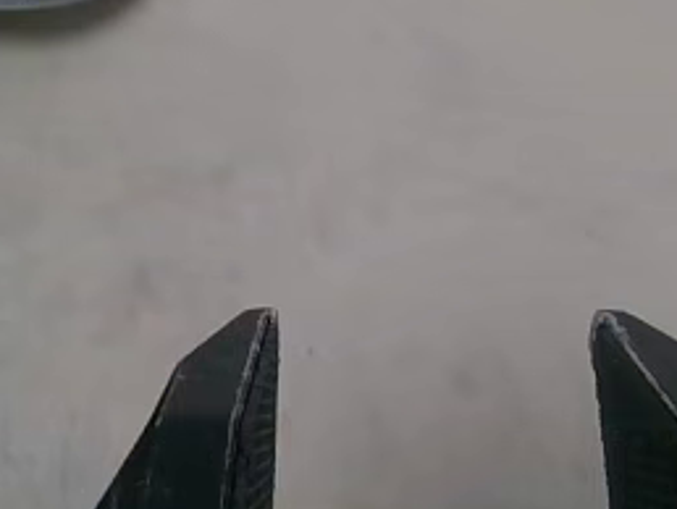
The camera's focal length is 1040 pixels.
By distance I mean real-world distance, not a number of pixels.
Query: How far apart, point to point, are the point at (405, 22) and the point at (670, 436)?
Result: 17.1 cm.
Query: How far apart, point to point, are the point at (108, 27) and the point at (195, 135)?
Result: 3.7 cm.
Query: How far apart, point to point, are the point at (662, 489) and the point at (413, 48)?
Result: 16.3 cm.
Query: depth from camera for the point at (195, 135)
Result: 20.7 cm.
